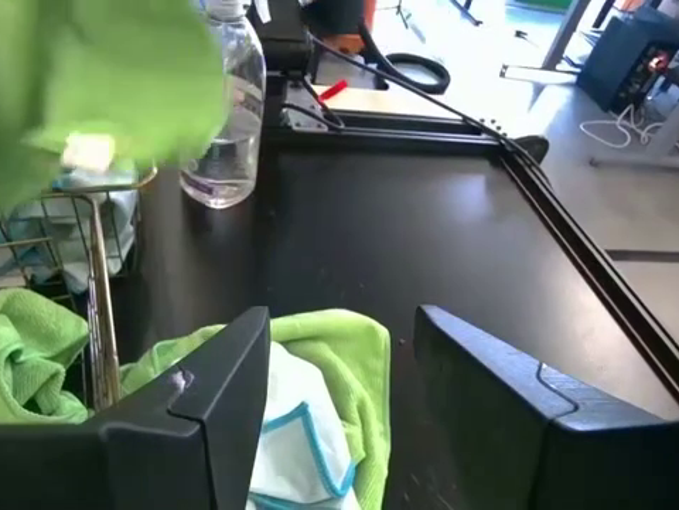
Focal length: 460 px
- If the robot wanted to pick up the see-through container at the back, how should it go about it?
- Grip its sides gently, keeping it upright.
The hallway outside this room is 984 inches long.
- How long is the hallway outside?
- 984 inches
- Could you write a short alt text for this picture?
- Two dark gripper jaws reach over a black tabletop with cloths, a wire basket and a clear bottle.
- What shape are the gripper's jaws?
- They are wedge-like, with angled faces that narrow toward the tips.
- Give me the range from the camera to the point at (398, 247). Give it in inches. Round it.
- 21 inches
